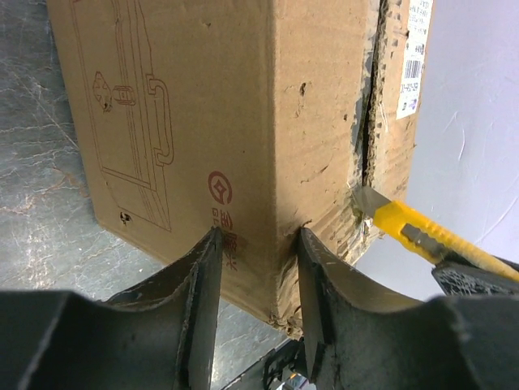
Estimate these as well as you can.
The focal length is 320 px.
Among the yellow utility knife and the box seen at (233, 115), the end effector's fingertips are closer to the box.
